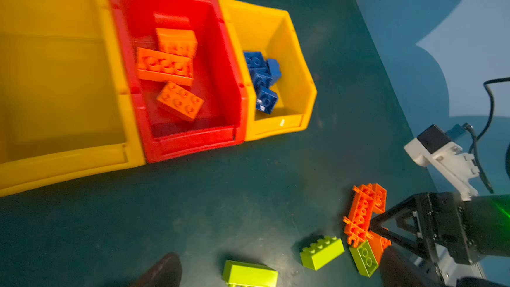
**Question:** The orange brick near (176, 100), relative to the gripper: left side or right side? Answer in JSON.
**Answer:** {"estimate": "left"}

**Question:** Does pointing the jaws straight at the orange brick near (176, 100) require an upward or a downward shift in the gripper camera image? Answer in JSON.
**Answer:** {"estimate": "up"}

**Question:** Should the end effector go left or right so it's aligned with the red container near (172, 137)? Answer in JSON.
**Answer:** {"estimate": "left"}

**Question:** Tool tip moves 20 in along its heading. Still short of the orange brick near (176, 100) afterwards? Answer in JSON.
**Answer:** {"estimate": false}

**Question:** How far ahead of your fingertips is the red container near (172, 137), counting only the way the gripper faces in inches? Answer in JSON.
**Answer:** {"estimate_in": 5.4}

